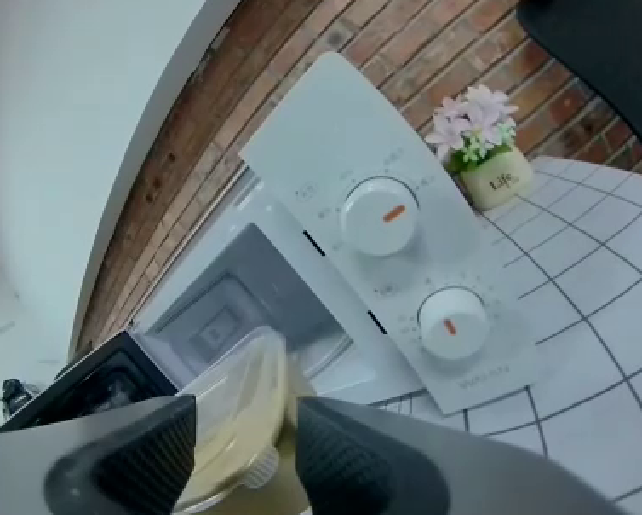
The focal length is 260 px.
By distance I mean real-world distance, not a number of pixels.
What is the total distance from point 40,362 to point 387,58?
3701mm

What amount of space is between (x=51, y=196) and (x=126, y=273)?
1.649 ft

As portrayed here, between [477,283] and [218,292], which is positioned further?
[218,292]

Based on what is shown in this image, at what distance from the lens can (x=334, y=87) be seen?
12.3 centimetres

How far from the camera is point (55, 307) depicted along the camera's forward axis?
1161 millimetres

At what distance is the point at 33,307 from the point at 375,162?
9.828 ft

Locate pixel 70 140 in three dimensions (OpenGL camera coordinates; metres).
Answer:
(-0.803, 0.429, -0.563)

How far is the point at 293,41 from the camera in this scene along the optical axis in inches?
19.93

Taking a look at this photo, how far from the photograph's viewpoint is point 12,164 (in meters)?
0.706

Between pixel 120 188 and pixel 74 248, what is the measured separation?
496 millimetres

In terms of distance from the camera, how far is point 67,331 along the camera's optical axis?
4.140 ft

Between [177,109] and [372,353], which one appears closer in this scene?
[372,353]

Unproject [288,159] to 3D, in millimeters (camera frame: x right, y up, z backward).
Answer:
(-16, 56, -143)

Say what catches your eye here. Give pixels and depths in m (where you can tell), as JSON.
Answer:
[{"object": "control panel", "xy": [407, 270], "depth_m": 0.151}, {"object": "container", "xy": [239, 425]}]

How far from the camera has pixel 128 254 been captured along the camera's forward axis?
0.915 m

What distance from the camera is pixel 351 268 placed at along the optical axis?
0.159 m

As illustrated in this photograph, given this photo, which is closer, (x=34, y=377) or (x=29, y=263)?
(x=29, y=263)

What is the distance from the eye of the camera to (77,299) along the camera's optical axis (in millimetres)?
983
